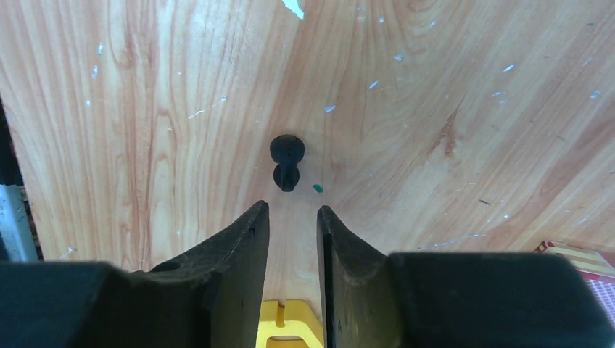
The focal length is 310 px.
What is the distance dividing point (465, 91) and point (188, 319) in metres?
0.132

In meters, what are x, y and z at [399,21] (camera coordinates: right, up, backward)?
(0.037, 0.058, -0.118)

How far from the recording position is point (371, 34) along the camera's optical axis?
0.121 m

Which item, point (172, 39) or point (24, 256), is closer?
point (172, 39)

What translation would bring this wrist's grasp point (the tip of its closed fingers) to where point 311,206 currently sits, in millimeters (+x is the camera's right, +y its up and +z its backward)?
(10, 0, -21)

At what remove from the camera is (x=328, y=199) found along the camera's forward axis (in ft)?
0.547

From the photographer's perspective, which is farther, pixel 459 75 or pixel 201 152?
pixel 201 152

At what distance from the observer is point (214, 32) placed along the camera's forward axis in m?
0.123

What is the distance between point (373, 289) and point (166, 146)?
138mm

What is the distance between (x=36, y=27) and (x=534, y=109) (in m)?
0.212

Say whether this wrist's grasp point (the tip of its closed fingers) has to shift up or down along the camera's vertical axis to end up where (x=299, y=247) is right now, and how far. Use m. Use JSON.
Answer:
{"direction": "down", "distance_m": 0.027}

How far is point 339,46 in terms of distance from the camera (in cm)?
12.4

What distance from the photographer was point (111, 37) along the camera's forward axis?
0.126 metres

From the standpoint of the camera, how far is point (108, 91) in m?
0.139

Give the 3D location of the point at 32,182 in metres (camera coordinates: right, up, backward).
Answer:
(-0.149, -0.006, -0.169)

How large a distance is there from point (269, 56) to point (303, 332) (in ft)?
0.583

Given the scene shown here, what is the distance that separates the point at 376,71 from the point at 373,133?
28mm

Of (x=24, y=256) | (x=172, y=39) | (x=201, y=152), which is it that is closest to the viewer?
(x=172, y=39)

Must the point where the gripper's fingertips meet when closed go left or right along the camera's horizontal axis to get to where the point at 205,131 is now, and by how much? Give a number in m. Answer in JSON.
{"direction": "left", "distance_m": 0.041}

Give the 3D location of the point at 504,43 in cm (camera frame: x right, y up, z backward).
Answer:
(7.8, 5.1, -12.1)

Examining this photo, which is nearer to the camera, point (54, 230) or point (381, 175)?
point (381, 175)

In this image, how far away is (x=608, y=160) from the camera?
146 millimetres

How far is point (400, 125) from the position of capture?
14.1cm

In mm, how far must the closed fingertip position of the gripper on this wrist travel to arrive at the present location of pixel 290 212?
24

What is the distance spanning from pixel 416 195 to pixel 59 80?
177mm

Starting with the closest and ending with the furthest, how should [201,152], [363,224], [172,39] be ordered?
[172,39] < [201,152] < [363,224]

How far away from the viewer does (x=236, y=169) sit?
0.521 feet
